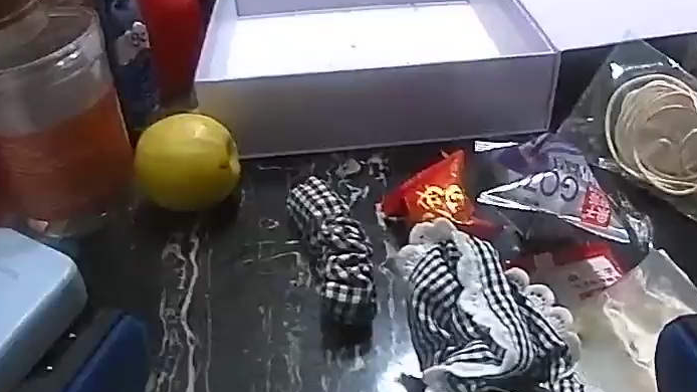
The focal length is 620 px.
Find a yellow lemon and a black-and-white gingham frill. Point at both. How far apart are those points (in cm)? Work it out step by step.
Yellow lemon: pixel (188, 165), depth ≈ 30.9 cm
Black-and-white gingham frill: pixel (489, 333), depth ≈ 20.4 cm
Difference across the image ≈ 15.0 cm
Depth difference = 30.9 - 20.4 = 10.5 cm
Distance = sqrt(difference across the image^2 + depth difference^2) = sqrt(15.0^2 + 10.5^2) = 18.3 cm
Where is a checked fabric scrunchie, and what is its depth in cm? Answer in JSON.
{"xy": [338, 251], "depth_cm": 27.5}
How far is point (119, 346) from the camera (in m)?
0.094
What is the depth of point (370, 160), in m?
0.378
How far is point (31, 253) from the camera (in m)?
0.267
